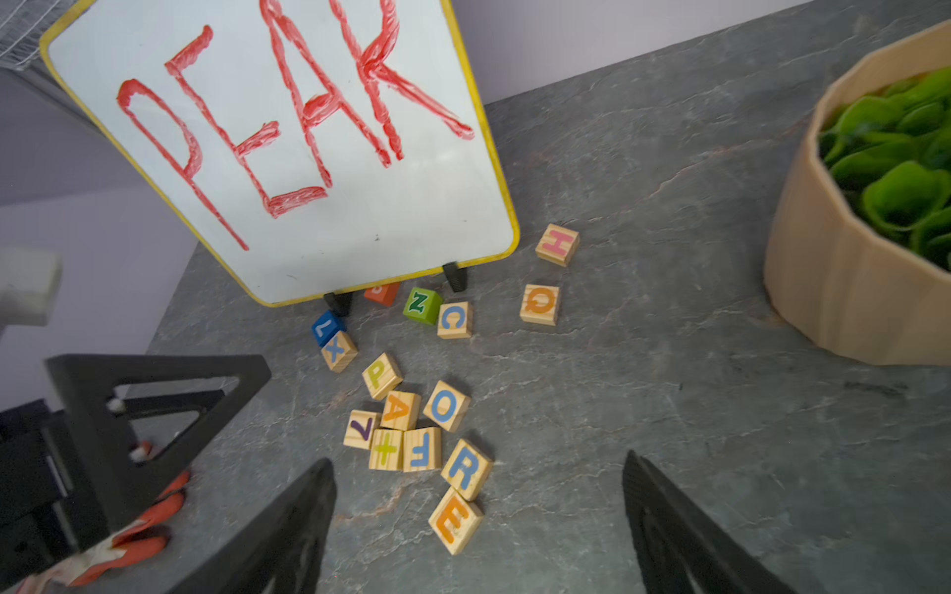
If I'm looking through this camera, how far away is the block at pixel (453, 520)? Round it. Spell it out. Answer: Twenty-five centimetres
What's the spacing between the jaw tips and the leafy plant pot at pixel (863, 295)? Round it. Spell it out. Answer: Twenty centimetres
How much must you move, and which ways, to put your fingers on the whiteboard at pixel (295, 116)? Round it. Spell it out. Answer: Fifteen centimetres left, eight centimetres up, twenty-three centimetres forward
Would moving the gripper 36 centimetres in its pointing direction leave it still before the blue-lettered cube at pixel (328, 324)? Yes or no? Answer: No
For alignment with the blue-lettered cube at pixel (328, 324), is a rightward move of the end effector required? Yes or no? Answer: No
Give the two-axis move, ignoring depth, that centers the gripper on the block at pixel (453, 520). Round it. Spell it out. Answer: Two centimetres left, seventeen centimetres down
